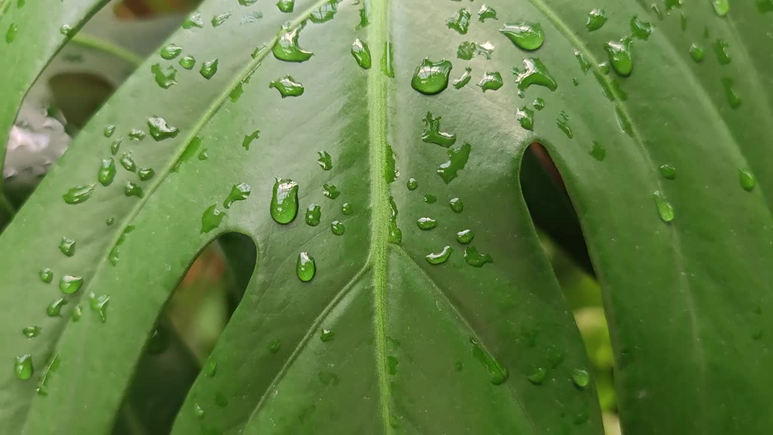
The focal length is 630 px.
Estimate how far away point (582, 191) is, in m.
0.135
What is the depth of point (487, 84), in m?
0.134
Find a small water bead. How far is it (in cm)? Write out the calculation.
Position in the image: (525, 35)
Endpoints: (500, 29), (544, 40)
Span in the image = √((544 − 500)² + (40 − 29)²) = 45 px
Actual span ≈ 1.0 cm
Distance from the camera = focal length × actual span / span in the image = 630 × 1.0 / 45 = 14.0 cm
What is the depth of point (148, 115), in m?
0.143
